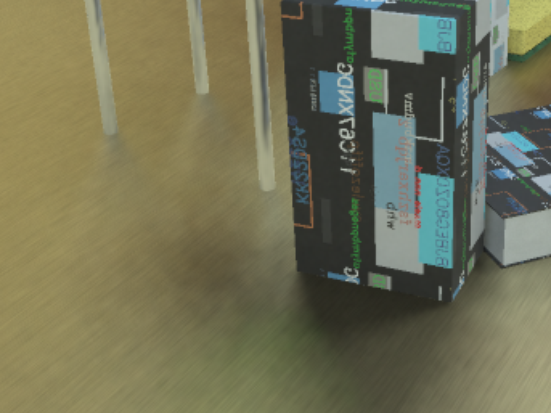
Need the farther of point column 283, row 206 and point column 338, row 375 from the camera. Point column 283, row 206.
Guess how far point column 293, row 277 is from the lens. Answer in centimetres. 63 centimeters.
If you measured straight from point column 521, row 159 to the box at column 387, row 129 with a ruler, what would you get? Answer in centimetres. 14 centimeters.
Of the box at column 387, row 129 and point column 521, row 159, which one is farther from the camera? Point column 521, row 159.
